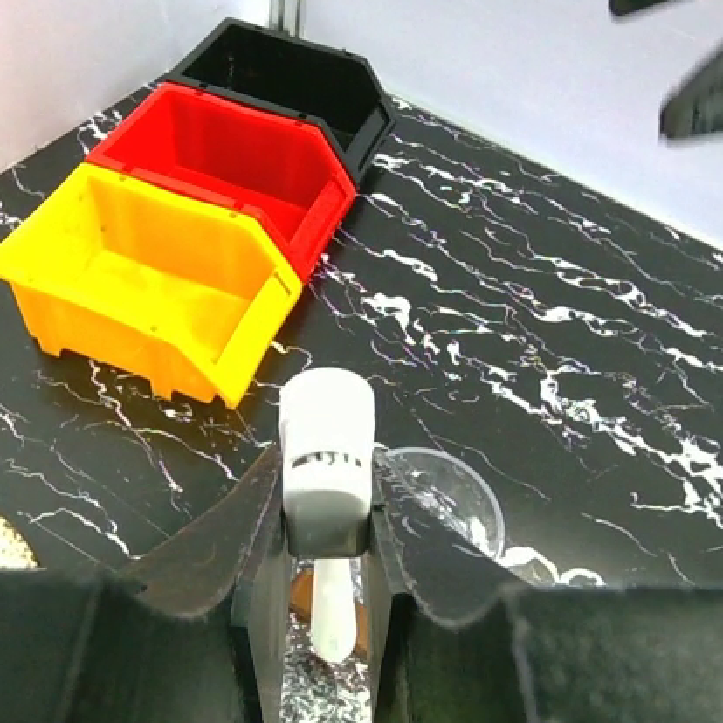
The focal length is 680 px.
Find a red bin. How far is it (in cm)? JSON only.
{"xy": [259, 163], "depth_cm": 58.6}
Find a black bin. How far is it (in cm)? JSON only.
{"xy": [259, 67], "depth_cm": 65.9}
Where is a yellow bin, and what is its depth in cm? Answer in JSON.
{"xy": [140, 276], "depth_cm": 54.0}
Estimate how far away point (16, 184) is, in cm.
58.9
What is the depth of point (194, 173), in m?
0.616
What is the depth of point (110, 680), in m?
0.041
